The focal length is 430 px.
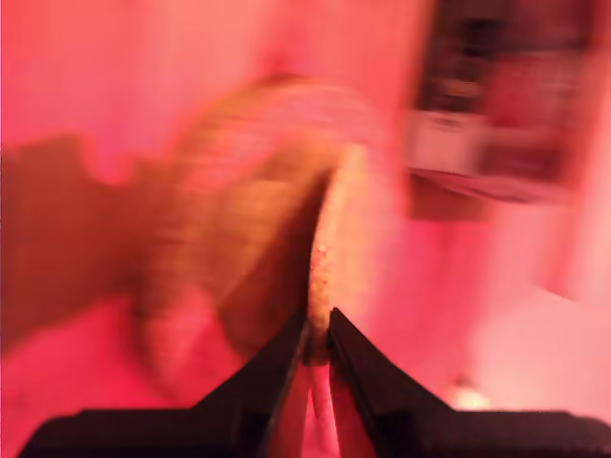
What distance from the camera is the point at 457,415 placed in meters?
0.057

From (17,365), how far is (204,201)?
0.286 ft

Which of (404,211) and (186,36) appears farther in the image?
(404,211)

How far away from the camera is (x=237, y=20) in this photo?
0.652ft

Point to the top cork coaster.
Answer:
(328,259)

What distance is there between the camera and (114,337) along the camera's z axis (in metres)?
0.180

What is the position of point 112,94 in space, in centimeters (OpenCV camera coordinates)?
(-7.3, -4.9, 16.1)

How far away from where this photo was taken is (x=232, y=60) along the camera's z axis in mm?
201

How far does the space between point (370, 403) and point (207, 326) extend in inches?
4.23

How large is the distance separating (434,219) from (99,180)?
0.338 meters

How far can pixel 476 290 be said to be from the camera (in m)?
0.615

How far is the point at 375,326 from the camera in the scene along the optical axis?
0.384 m

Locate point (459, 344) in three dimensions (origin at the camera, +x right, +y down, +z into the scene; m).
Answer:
(0.206, 0.161, 0.605)

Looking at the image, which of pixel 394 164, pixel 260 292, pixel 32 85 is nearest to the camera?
pixel 32 85

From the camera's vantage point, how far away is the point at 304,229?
181 mm

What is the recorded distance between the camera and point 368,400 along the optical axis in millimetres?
82

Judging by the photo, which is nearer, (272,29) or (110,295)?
(110,295)

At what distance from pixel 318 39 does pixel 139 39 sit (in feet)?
0.370
